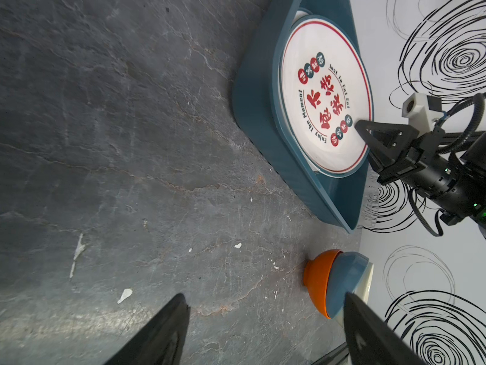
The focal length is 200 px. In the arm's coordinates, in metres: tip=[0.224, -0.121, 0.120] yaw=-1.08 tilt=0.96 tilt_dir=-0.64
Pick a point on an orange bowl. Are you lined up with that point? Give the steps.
Orange bowl: at (316, 275)
Where the gripper would land if lowered vertically: (149, 243)
Gap right in the picture ≈ 0.250 m
Gap up in the picture ≈ -0.122 m
Picture right, in the arm's axes = (cos(yaw), sin(yaw)) = (cos(-1.08), sin(-1.08)) = (0.471, -0.882)
Picture up, in the arm's axes = (-sin(yaw), cos(yaw)) = (0.882, 0.471)
Move = gap right × picture right + gap up × picture up = 0.250 × (0.471, -0.882) + (-0.122) × (0.882, 0.471) = (0.010, -0.278) m
Goal = tip + move = (0.224, -0.121) + (0.010, -0.278) = (0.234, -0.399) m
Distance to move = √(0.010² + (-0.278)²) = 0.278 m
Lined up (within 0.02 m)? 0.278 ≥ 0.02, so no
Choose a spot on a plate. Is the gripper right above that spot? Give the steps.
Plate: at (326, 93)
Where the gripper would land if lowered vertically: (149, 243)
Gap right in the picture ≈ 0.231 m
Gap up in the picture ≈ 0.154 m
Picture right, in the arm's axes = (cos(yaw), sin(yaw)) = (cos(-1.08), sin(-1.08)) = (0.471, -0.882)
Picture up, in the arm's axes = (-sin(yaw), cos(yaw)) = (0.882, 0.471)
Move = gap right × picture right + gap up × picture up = 0.231 × (0.471, -0.882) + 0.154 × (0.882, 0.471) = (0.245, -0.131) m
Goal = tip + move = (0.224, -0.121) + (0.245, -0.131) = (0.469, -0.252) m
Distance to move = √(0.245² + (-0.131)²) = 0.278 m
Lined up (within 0.02 m)? 0.278 ≥ 0.02, so no
